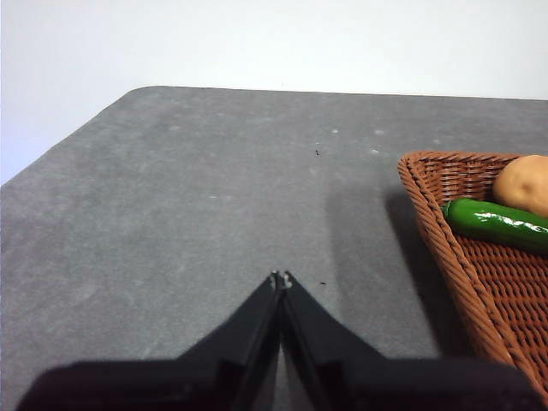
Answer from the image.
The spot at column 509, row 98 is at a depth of 74 cm.
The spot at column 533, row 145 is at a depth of 55 cm.
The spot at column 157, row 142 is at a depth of 54 cm.
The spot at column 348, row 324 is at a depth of 28 cm.
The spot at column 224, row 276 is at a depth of 31 cm.
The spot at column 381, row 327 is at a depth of 28 cm.
